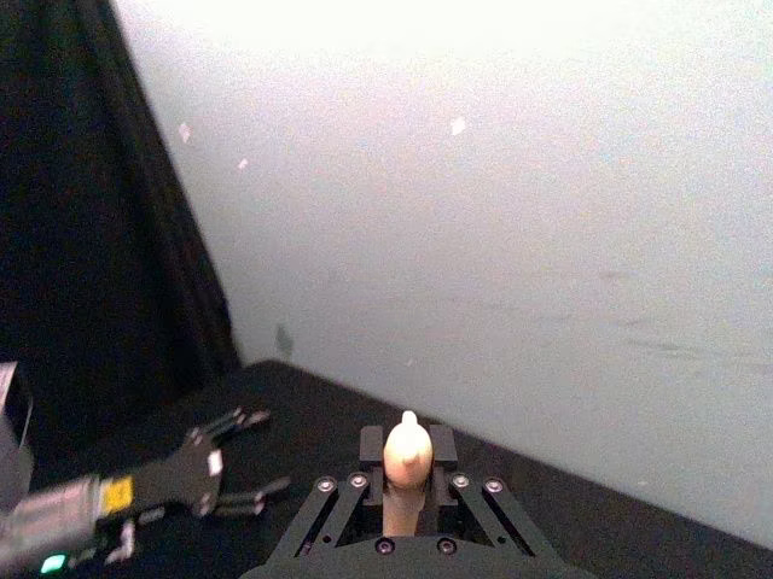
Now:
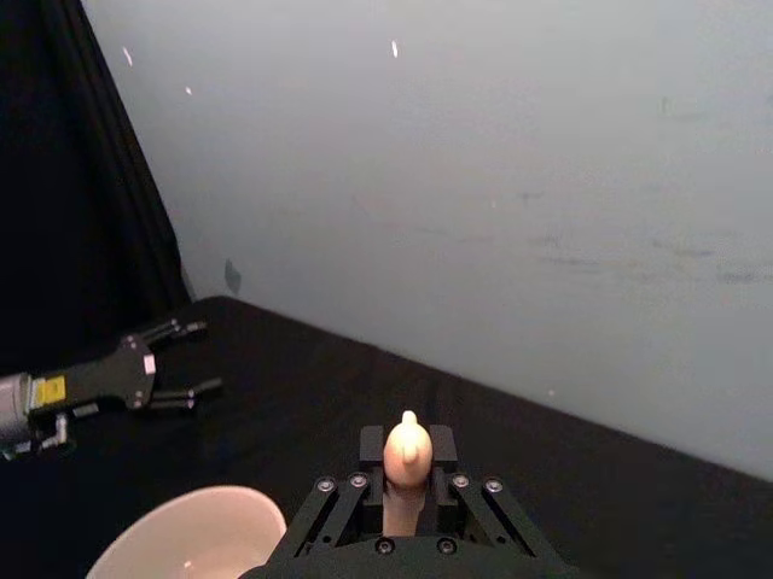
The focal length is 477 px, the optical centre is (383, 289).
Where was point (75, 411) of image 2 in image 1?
[141, 518]
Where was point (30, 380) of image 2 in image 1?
[98, 484]
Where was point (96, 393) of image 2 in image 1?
[162, 498]
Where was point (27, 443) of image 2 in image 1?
[91, 550]
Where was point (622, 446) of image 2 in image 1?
[744, 559]
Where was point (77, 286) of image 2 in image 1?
[133, 353]
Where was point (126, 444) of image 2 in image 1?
[186, 534]
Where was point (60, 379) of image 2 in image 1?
[127, 482]
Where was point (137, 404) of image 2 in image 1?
[203, 510]
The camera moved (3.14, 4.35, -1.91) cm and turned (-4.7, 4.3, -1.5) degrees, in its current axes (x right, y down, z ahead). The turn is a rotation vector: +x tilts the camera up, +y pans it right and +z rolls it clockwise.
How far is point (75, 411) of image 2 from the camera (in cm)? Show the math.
In image 1: (141, 518)
Lens distortion: small
With the camera's turn undone = (141, 518) rotated by (4.7, -4.3, 1.5) degrees = (98, 473)
Parallax in y = 473 − 411 = 62 px
Pixels from centre = 473 − 289 = 184 px
Depth = (focal length × move down − pixels from centre × move ahead) ÷ parallax = (477 × 4.35 − 184 × (-1.91)) ÷ 62 = (2074.95 − (-351.44)) ÷ 62 = 2426.39 ÷ 62 = 39.1 cm
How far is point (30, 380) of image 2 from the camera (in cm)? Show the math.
In image 1: (98, 484)
Lens distortion: small
With the camera's turn undone = (98, 484) rotated by (4.7, -4.3, 1.5) degrees = (52, 440)
Parallax in y = 440 − 380 = 60 px
Pixels from centre = 440 − 289 = 151 px
Depth = (focal length × move down − pixels from centre × move ahead) ÷ parallax = (477 × 4.35 − 151 × (-1.91)) ÷ 60 = (2074.95 − (-288.41)) ÷ 60 = 2363.36 ÷ 60 = 39.4 cm
